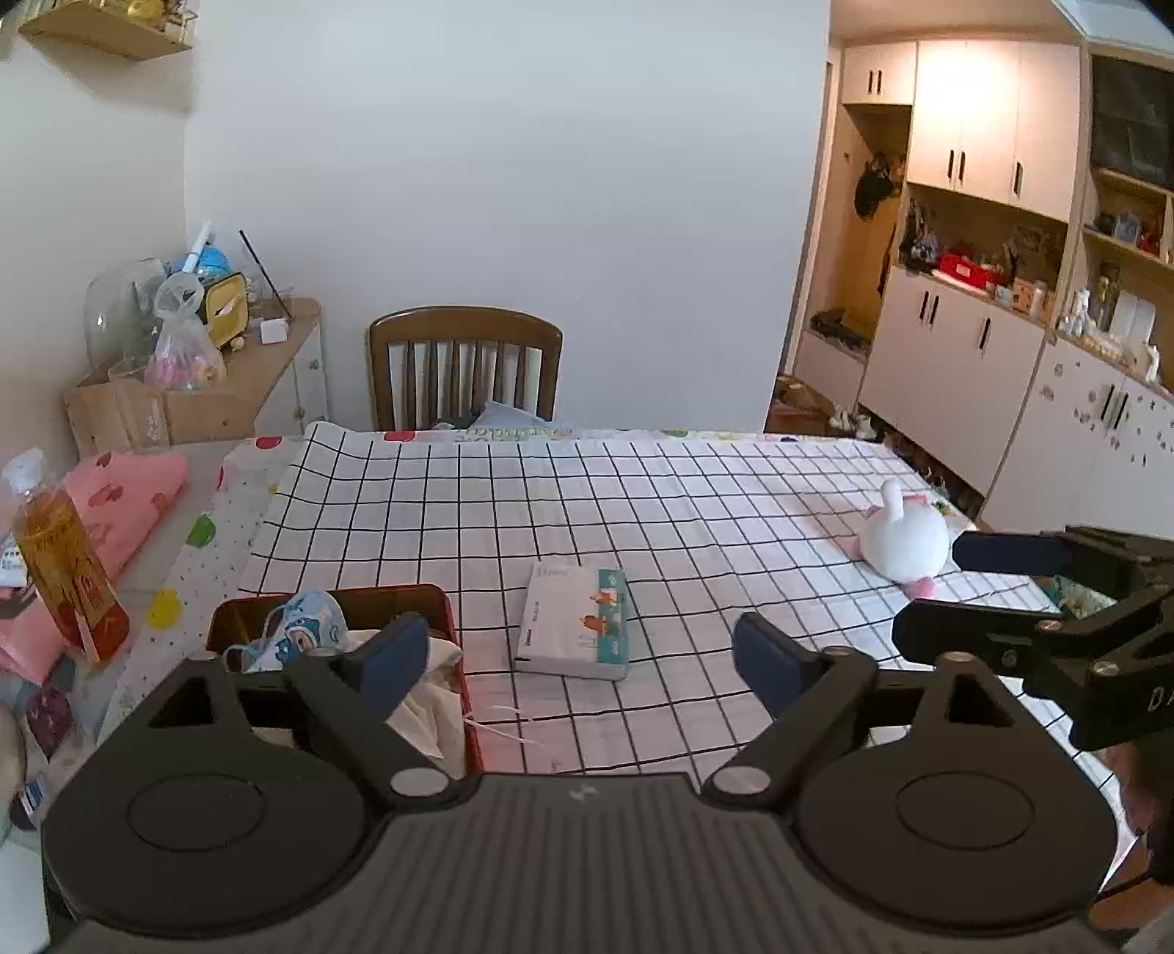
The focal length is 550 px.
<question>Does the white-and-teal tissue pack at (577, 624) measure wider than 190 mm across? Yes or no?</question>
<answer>No</answer>
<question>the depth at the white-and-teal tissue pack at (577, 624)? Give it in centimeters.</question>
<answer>42.3 cm</answer>
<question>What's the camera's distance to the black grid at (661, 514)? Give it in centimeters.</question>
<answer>60.7 cm</answer>
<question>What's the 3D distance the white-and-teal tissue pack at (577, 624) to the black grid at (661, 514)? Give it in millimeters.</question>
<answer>220 mm</answer>
